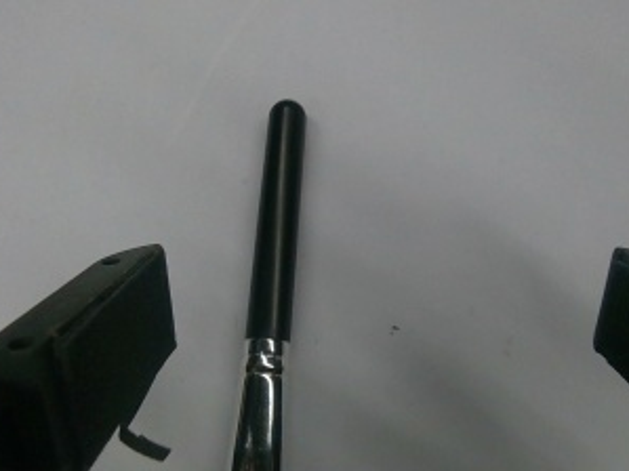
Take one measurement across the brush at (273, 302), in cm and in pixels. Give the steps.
Physical size ≈ 1.1 cm
Edge pixels: (249, 301), (291, 304)
Size in pixels = √((291 − 249)² + (304 − 301)²) = 42 px
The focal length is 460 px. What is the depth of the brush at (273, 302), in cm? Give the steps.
Distance from the camera = focal length × physical size ÷ size in pixels = 460 × 1.1 ÷ 42 = 12.0 cm
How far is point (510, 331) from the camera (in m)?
0.133
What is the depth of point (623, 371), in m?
0.087
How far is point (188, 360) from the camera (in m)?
0.123
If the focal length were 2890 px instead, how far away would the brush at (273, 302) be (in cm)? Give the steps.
Distance from the camera = focal length × physical size ÷ size in pixels = 2890 × 1.1 ÷ 42 = 75.7 cm
